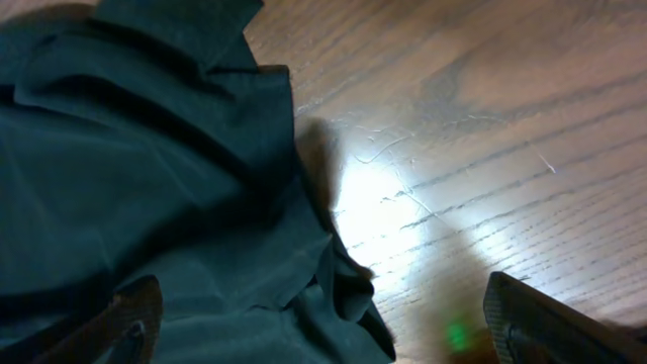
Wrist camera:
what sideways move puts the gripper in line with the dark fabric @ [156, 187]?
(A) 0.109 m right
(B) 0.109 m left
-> B
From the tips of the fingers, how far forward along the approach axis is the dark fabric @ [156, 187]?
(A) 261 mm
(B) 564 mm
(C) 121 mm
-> C
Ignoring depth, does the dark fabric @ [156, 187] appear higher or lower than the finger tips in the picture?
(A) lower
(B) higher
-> B
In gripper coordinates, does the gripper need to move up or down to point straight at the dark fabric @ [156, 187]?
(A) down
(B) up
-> A
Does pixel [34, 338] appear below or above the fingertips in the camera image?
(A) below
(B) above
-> A
